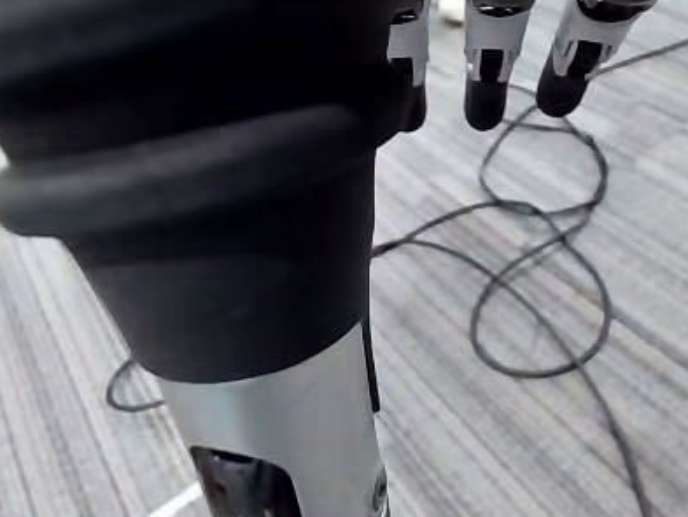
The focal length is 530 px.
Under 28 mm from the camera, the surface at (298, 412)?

No.

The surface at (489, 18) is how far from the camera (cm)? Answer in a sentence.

The z-distance from the camera to the surface at (489, 18) is 14.7 cm.

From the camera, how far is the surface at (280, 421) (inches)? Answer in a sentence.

Along the camera's viewing axis, the surface at (280, 421) is 2.6 in out.

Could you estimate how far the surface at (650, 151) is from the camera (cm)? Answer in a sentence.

The distance from the camera to the surface at (650, 151) is 61.2 cm.

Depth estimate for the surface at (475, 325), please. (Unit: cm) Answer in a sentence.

The camera is separated from the surface at (475, 325) by 50.5 cm.

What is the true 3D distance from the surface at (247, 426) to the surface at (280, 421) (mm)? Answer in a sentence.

The surface at (280, 421) lies at a distance from the surface at (247, 426) of about 4 mm.

